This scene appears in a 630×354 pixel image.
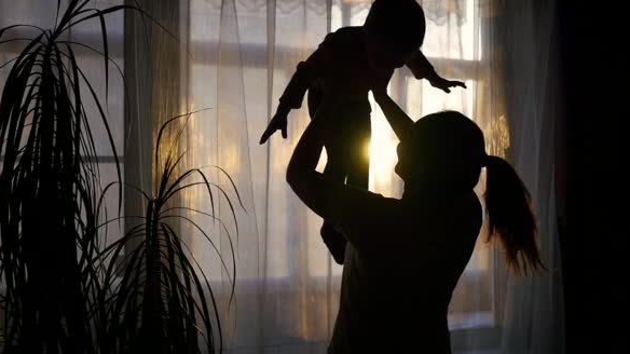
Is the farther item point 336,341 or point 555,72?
point 555,72

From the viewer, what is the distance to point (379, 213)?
97 centimetres

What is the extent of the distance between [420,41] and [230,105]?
1593 millimetres

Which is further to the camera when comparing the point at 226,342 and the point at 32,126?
the point at 226,342

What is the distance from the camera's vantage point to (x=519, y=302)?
9.56 feet

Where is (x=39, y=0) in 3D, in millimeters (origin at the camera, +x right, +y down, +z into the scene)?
(-1061, -679, 2270)

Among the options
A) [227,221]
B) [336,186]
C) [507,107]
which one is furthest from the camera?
[507,107]

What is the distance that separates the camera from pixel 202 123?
2446 millimetres

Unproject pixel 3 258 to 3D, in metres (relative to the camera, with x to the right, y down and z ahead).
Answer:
(-0.56, 0.15, 1.06)

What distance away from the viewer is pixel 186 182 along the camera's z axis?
240cm

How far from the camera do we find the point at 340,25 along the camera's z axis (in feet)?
8.74

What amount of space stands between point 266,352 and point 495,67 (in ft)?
5.65

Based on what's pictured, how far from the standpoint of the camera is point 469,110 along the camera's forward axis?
285cm

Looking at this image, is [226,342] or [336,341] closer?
[336,341]

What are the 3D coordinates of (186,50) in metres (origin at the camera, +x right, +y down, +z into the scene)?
(-0.53, -0.52, 2.44)

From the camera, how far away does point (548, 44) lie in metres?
2.95

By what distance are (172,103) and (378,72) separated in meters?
1.51

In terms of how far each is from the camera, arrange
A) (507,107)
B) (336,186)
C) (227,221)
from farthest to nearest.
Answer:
(507,107)
(227,221)
(336,186)

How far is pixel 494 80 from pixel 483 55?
133mm

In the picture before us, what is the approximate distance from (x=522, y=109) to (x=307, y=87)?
2201 millimetres

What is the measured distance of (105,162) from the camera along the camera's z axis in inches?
89.8

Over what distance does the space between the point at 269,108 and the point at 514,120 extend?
127 centimetres

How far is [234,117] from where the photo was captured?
2461 mm
